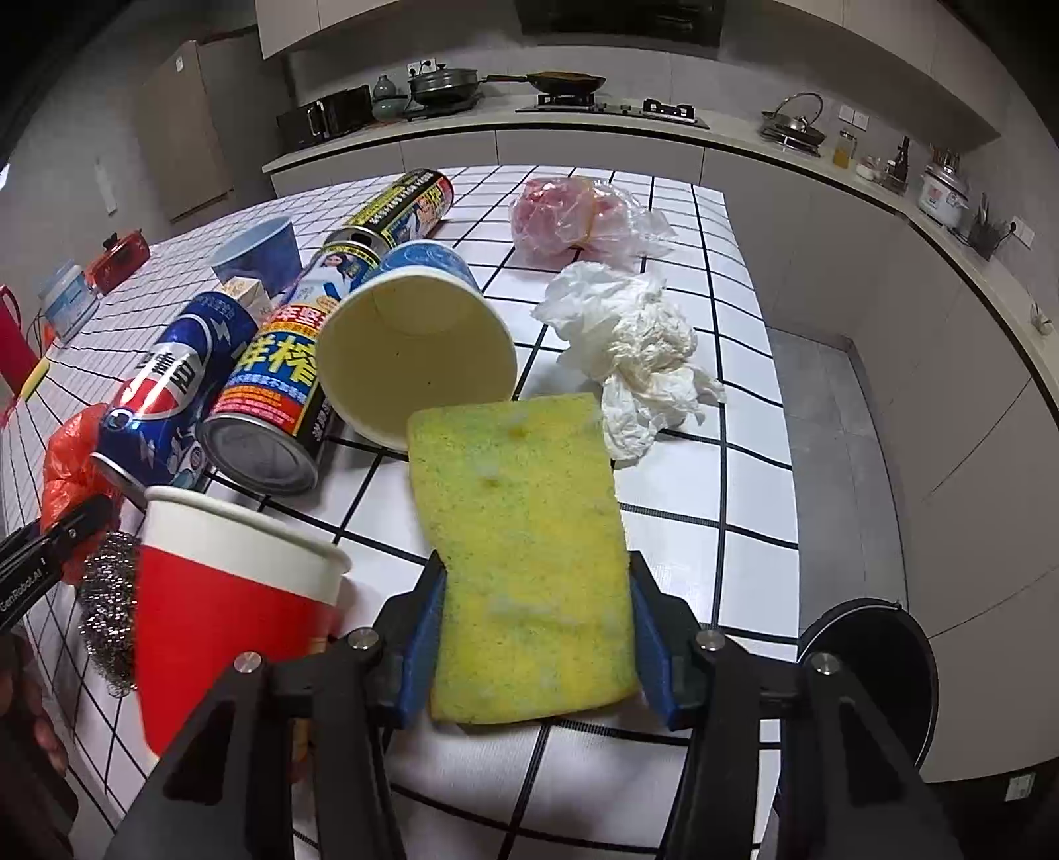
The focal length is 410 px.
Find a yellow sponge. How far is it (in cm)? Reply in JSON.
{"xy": [525, 556], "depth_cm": 11.0}
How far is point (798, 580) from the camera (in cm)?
12.5
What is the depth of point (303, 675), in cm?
6.7
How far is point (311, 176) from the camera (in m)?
1.398
